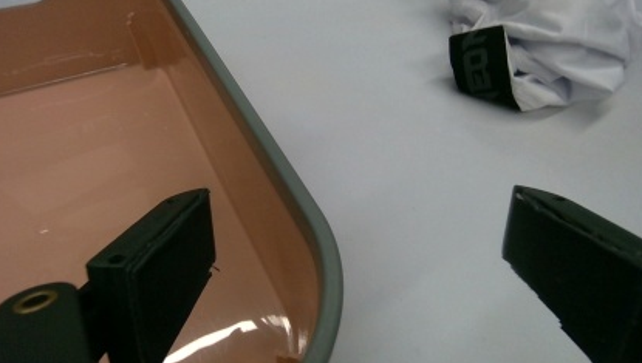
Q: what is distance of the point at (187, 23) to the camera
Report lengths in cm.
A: 13.6 cm
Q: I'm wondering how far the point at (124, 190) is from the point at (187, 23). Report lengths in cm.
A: 10.2 cm
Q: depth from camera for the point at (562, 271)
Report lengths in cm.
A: 7.4 cm
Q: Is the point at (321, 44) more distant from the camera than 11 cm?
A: yep
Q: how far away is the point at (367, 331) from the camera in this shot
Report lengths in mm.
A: 150 mm
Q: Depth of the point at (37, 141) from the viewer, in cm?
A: 20.2 cm
